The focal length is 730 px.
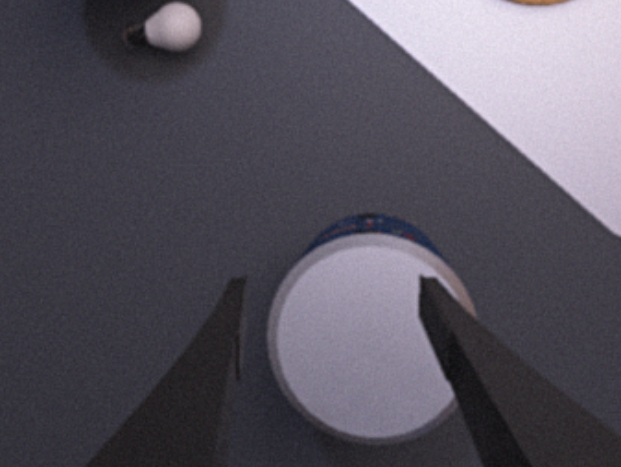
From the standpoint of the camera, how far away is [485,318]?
362mm

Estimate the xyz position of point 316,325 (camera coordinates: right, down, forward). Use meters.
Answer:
(0.002, 0.032, 0.257)

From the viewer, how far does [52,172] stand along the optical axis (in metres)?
0.374

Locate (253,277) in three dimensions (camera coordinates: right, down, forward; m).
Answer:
(-0.029, 0.022, 0.370)

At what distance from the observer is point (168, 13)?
338 millimetres

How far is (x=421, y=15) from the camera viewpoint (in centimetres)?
35.0

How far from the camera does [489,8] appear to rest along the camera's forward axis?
34.7cm

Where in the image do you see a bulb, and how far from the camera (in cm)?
(166, 28), 33.8 cm

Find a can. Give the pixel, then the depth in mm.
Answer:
[362,333], 256 mm

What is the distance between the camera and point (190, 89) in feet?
1.192

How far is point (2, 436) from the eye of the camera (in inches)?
15.36

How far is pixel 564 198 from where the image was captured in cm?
35.3
